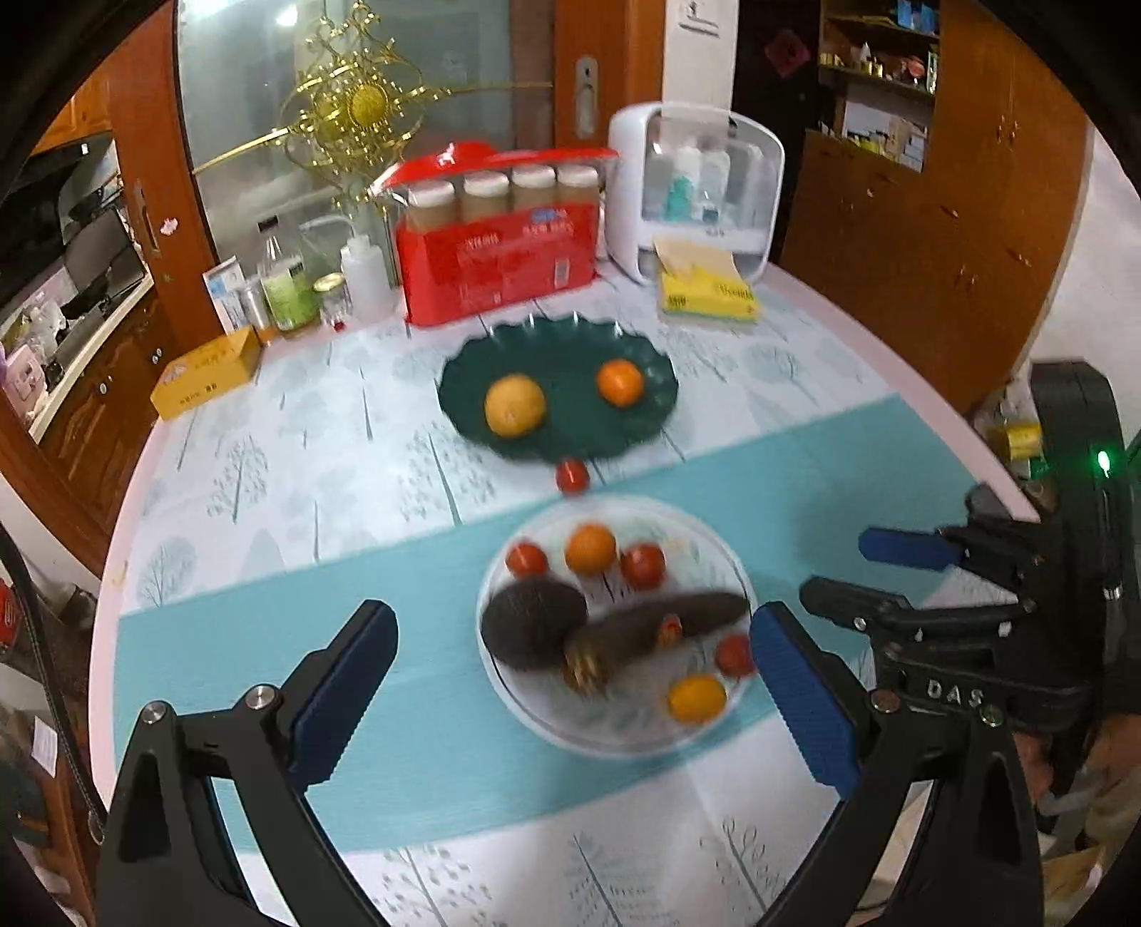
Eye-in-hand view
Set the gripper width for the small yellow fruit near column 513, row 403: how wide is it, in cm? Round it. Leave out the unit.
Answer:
5
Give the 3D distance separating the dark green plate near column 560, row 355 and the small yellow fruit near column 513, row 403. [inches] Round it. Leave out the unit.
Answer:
6
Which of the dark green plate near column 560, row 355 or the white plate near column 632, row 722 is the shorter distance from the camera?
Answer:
white plate
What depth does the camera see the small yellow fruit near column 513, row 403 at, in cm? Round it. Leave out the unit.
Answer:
37
